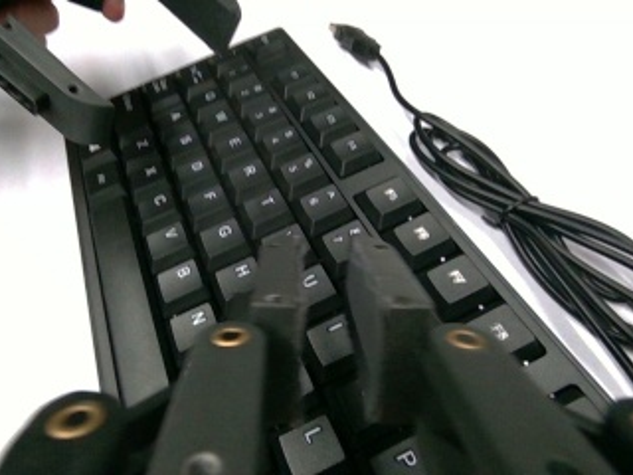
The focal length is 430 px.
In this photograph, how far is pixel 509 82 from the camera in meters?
0.216

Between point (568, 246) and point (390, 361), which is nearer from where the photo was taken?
point (390, 361)

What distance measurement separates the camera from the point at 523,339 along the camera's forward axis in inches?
4.77

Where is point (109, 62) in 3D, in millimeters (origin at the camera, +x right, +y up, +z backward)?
(-133, 113, -266)

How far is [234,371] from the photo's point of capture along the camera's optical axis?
0.200 ft

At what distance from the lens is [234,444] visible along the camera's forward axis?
0.158 ft

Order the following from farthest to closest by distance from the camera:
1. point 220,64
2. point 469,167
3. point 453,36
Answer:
1. point 453,36
2. point 220,64
3. point 469,167

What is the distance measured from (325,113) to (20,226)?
0.499 feet

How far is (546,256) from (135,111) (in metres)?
0.187

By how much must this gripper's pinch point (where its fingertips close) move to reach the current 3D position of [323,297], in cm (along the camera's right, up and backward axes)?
(0.3, -1.2, -1.9)

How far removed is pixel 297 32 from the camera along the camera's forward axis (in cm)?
26.3

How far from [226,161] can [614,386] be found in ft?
0.496

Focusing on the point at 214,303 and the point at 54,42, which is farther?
the point at 54,42

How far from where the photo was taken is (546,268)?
152mm

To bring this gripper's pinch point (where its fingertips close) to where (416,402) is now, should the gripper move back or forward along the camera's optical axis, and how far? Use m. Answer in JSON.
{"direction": "back", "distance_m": 0.036}

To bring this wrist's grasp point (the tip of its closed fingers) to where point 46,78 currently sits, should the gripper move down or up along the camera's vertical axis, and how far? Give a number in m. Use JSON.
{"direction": "up", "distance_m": 0.055}

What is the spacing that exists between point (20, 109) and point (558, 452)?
305mm

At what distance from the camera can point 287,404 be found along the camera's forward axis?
7.7 cm

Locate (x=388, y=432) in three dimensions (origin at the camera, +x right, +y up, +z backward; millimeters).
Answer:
(19, -51, -114)

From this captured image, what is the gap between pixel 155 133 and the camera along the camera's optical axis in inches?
7.74

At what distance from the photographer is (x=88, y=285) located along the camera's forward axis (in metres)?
0.154

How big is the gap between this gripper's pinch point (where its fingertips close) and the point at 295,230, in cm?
4.1

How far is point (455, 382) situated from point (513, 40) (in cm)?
22.8

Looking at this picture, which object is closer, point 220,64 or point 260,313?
point 260,313

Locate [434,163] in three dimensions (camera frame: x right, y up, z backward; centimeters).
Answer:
(4.8, 3.0, -18.0)

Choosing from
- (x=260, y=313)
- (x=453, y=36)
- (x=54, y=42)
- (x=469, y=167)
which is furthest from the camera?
(x=54, y=42)

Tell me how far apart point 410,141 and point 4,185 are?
8.06 inches
